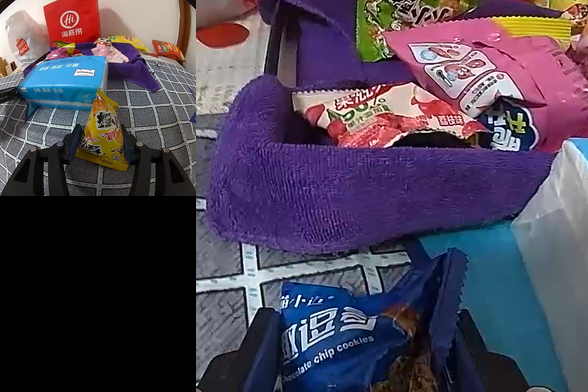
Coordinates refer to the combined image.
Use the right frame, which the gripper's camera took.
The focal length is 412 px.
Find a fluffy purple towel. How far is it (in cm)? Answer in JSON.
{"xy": [304, 197], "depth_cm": 13.5}
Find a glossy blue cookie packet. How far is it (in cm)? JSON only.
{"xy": [363, 361], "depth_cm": 10.0}
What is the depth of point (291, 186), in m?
0.133
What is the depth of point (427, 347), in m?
0.108
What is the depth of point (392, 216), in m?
0.142
